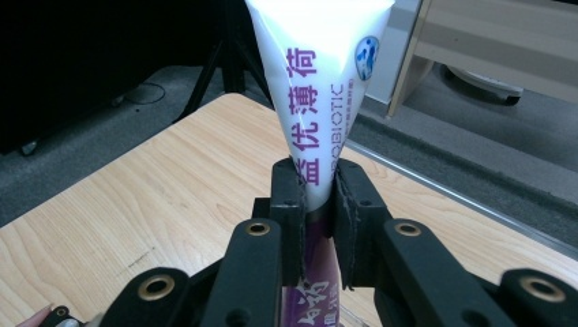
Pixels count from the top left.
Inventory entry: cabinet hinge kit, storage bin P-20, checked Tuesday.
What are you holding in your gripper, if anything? I'm holding a white and purple tube between my black jaws.
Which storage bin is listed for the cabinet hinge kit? Bin P-20.
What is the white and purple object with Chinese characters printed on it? It looks like a tube of toothpaste.
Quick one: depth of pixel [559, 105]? 148cm.
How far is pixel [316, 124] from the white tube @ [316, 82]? Just about 1cm.
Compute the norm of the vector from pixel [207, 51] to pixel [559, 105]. Straight line: 181cm.
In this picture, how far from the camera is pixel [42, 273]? Estimated at 29cm.
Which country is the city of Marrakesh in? Marrakesh is in Morocco.
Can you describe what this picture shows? A black gripper holds a white and purple tube with Chinese lettering above a light wooden table, with a grey floor and dark equipment in the background.
